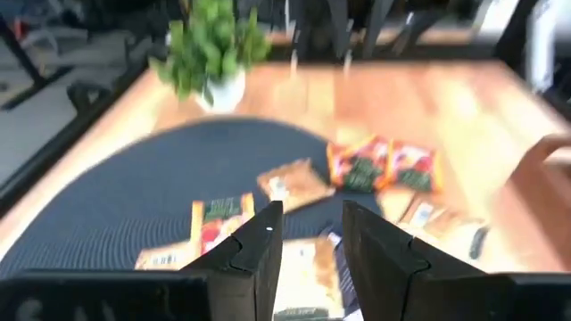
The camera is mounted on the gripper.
- Which is further into the scene, point (x=5, y=79) or point (x=413, y=176)?
- It would be point (x=5, y=79).
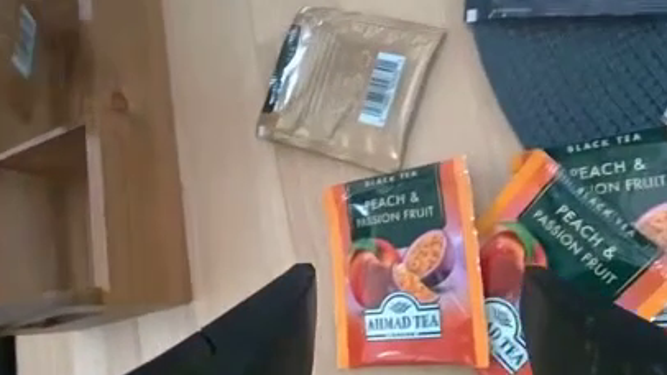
- Which is further into the scene, point (x=538, y=272) or point (x=429, y=40)?
- It would be point (x=429, y=40).
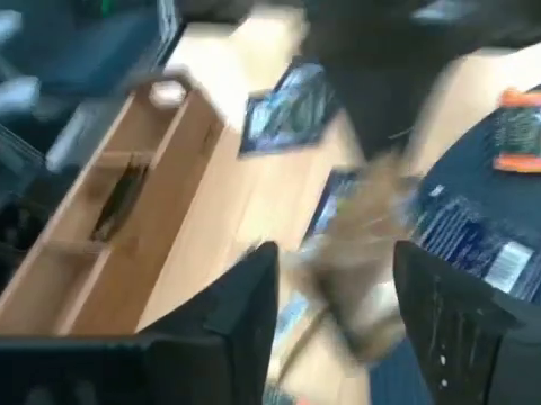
- Which is further into the scene, point (x=283, y=374) or point (x=96, y=77)?
- It would be point (x=96, y=77).
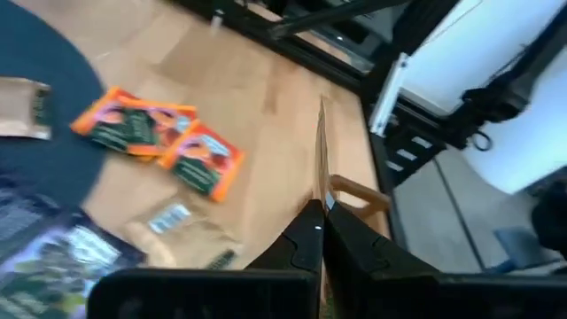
- Which is further into the scene, point (x=210, y=281) or point (x=9, y=165)?
- It would be point (x=9, y=165).
